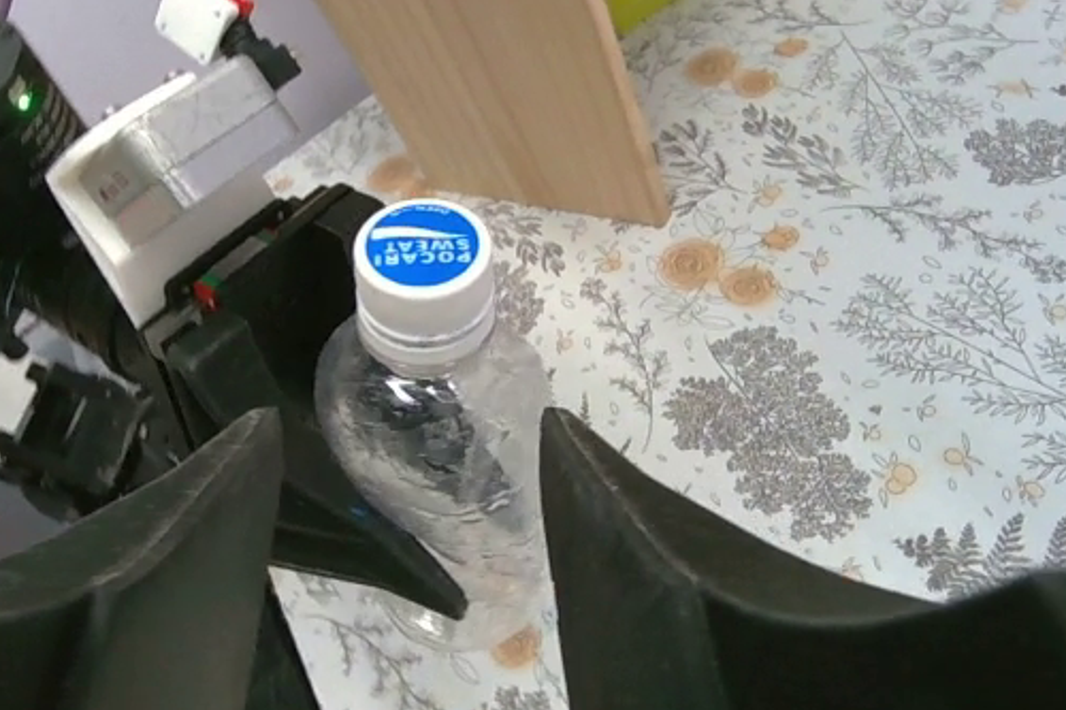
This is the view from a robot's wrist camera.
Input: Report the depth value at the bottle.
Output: 7.8 inches
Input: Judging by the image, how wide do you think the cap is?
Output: 1.1 inches
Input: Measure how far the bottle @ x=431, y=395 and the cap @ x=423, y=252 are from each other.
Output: 1.5 inches
